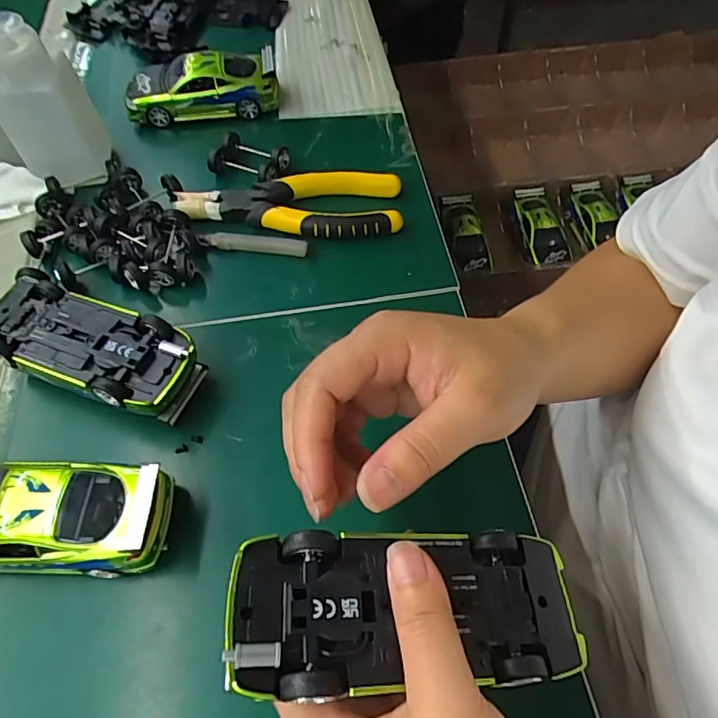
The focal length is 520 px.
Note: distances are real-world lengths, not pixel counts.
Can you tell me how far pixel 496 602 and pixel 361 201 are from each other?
304 millimetres

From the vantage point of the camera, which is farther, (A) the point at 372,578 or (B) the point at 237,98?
(B) the point at 237,98

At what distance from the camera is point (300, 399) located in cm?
19.5

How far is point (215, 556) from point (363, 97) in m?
0.39

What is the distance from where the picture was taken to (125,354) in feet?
0.94

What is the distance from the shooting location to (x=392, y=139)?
43.4 cm

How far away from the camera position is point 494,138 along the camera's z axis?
0.78 meters

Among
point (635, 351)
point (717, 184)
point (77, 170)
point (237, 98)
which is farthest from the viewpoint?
point (237, 98)

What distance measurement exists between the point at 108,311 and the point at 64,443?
0.264ft

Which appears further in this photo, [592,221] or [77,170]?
[592,221]

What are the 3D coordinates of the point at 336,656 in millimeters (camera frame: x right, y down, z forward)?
(-8, 100, 171)

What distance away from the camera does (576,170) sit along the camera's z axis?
2.640ft

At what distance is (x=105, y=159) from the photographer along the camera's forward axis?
1.316 feet

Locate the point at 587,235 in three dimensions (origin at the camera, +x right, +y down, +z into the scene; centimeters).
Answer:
(28.9, -15.7, 65.3)

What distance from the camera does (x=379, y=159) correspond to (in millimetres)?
423

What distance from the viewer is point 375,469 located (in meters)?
0.18

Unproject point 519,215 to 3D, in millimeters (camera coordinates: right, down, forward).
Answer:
(207, -184, 663)

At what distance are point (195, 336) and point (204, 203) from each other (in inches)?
4.22

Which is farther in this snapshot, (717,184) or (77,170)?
(77,170)

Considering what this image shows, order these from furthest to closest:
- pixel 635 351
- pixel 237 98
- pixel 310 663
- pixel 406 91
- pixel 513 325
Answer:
pixel 406 91, pixel 237 98, pixel 635 351, pixel 513 325, pixel 310 663

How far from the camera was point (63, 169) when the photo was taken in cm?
38.7

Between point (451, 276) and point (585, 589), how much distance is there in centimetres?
21.5

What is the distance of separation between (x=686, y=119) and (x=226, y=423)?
2.754 ft
